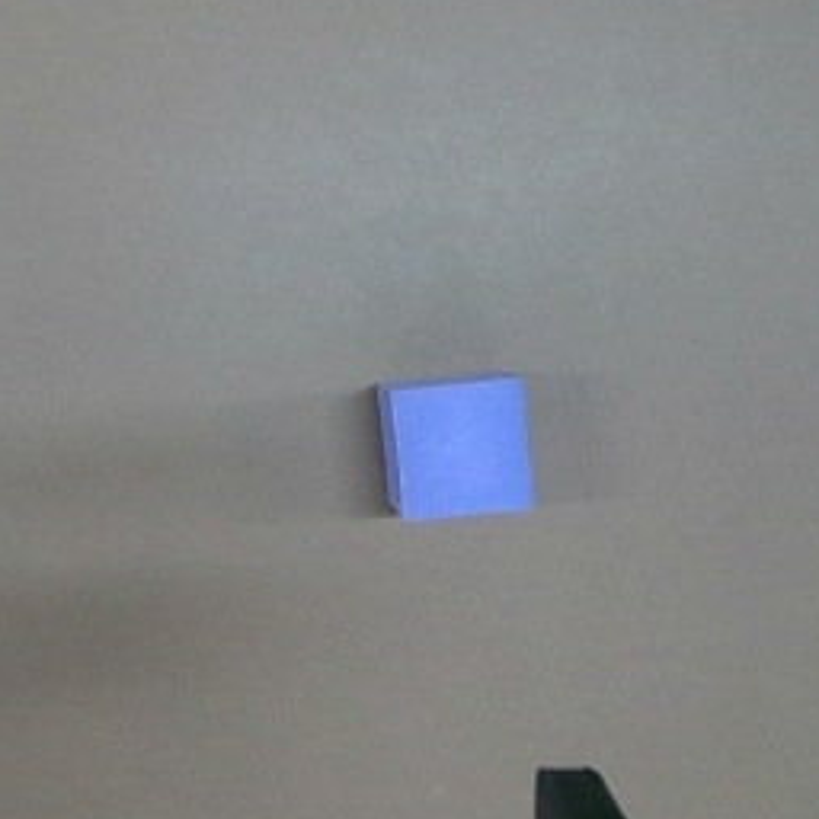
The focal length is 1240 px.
Prompt: Can I get the width of the purple cube located at (455, 433)?
A. 2.5 in
B. 1.2 in
Response: A

Prompt: the depth at the purple cube located at (455, 433)?
A. 21.9 in
B. 34.9 in
C. 55.8 in
Response: A

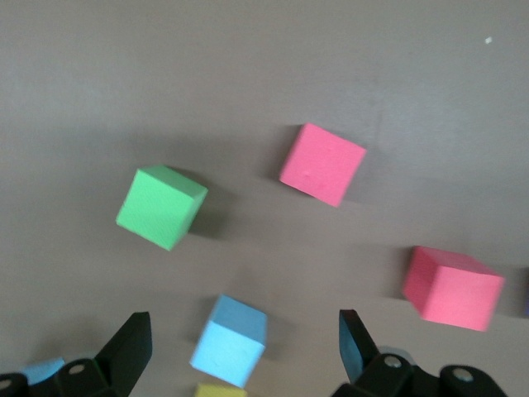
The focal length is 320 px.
Prompt: Can I get the width of the bright pink-red block located at (322, 163)?
A. 2.4 in
B. 4.9 in
Response: A

Prompt: the depth at the green block located at (164, 200)?
A. 12.1 in
B. 30.7 in
C. 19.3 in
Response: A

